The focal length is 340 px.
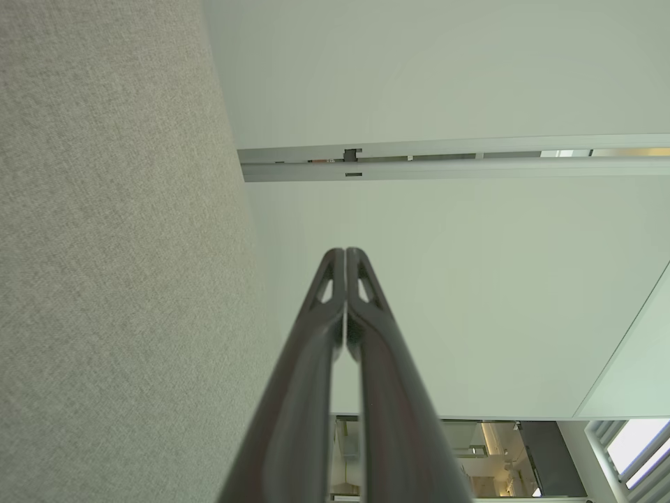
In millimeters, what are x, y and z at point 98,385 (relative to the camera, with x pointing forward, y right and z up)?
(179, -126, -72)

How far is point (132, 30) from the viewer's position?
203 millimetres

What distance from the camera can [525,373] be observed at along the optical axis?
1.036 meters

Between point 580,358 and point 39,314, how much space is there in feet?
3.995

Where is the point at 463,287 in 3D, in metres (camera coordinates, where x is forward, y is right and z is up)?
(0.855, 0.323, -0.090)

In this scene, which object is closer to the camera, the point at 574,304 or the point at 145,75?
the point at 145,75

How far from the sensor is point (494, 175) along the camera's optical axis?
68.3 centimetres

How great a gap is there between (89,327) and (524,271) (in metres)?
0.865

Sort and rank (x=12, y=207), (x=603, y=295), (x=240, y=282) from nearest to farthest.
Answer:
(x=12, y=207) → (x=240, y=282) → (x=603, y=295)

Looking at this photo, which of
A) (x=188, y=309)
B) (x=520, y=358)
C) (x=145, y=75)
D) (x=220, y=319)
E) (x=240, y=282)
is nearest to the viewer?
(x=145, y=75)

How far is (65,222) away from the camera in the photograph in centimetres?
16.0

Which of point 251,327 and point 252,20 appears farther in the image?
point 252,20

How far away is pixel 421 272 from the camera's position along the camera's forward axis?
32.97 inches

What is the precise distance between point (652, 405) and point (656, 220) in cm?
77.8

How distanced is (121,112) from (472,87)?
0.576 m

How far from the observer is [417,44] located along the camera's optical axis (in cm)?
55.1

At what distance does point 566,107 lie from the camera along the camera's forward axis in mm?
596

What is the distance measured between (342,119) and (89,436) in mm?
590

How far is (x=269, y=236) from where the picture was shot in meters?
0.800

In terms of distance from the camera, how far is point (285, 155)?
0.683 m

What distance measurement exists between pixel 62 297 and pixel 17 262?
0.090 ft

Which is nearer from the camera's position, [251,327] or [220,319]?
[220,319]

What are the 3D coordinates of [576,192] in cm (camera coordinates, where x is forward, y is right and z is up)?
(69.0, 49.8, 12.2)
